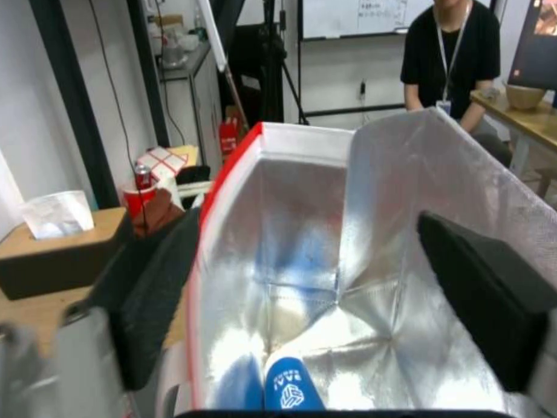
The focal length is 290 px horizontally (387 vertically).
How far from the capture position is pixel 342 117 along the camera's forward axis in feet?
8.993

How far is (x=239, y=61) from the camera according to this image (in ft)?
8.144

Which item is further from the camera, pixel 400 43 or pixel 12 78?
pixel 400 43

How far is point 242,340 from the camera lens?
272 millimetres

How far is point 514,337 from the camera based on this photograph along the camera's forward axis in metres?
0.075

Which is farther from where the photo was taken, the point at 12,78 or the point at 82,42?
the point at 82,42

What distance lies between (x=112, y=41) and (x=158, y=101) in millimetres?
253

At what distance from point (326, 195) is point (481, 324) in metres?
0.238

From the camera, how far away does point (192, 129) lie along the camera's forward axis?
5.607 ft

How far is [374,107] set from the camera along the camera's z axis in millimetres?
2720

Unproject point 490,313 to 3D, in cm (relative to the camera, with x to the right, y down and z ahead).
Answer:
(6.2, 2.3, 8.4)

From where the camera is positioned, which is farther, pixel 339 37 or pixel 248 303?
pixel 339 37

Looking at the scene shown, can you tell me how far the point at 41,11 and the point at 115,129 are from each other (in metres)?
0.363

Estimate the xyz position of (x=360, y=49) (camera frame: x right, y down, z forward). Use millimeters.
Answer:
(698, -1023, 2495)

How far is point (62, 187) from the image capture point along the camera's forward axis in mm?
726

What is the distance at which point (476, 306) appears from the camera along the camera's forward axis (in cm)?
9.0

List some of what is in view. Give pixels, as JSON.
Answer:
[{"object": "blue cup", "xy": [291, 384]}]

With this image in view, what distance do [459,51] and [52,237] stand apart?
5.818 feet
